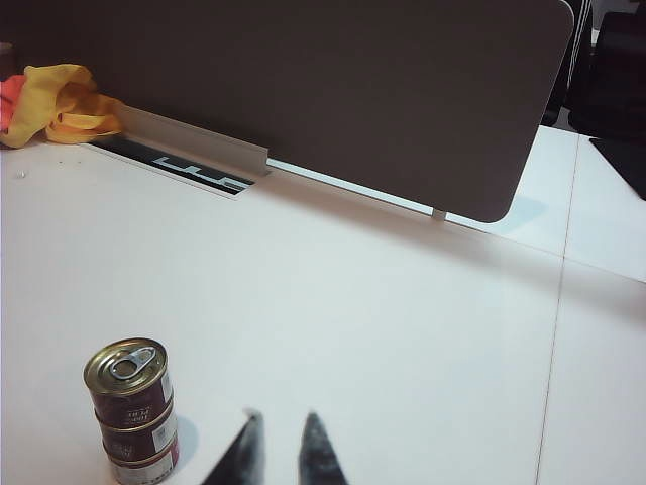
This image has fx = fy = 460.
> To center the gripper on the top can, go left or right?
Left
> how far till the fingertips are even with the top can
16.6 centimeters
